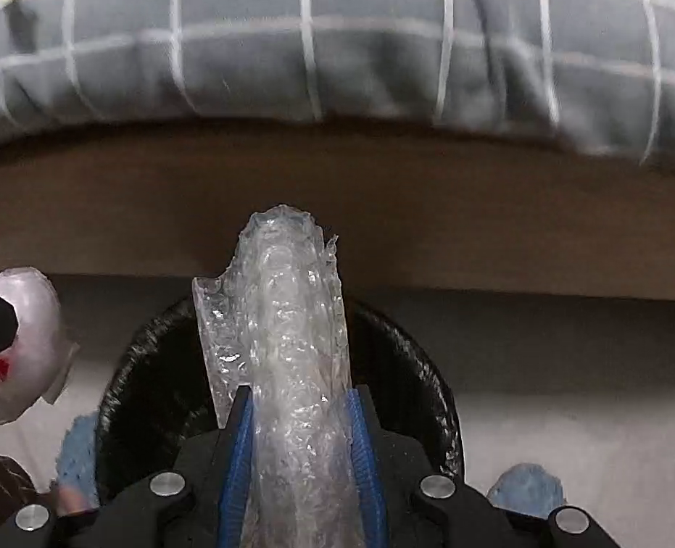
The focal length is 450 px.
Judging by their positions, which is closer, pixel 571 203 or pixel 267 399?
pixel 267 399

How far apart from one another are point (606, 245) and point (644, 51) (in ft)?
0.538

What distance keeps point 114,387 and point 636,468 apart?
65.7cm

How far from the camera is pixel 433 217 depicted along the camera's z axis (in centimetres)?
25.7

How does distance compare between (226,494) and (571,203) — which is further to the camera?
(571,203)

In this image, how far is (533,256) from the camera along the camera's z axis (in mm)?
289

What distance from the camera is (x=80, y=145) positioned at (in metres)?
0.209

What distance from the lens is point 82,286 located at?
0.649 metres

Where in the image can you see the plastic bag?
(13, 348)

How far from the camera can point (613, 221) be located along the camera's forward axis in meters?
0.238

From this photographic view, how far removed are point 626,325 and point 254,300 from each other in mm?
637

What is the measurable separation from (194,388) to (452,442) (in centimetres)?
23.3

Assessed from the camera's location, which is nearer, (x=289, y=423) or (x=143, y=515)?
(x=143, y=515)

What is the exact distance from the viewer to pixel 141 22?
0.448 feet

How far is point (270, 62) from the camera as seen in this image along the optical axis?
5.56 inches

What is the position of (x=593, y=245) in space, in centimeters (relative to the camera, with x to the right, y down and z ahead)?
(17.2, -2.1, 26.5)

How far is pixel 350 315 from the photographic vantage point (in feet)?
1.145

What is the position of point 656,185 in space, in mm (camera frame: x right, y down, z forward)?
(179, -51, 201)
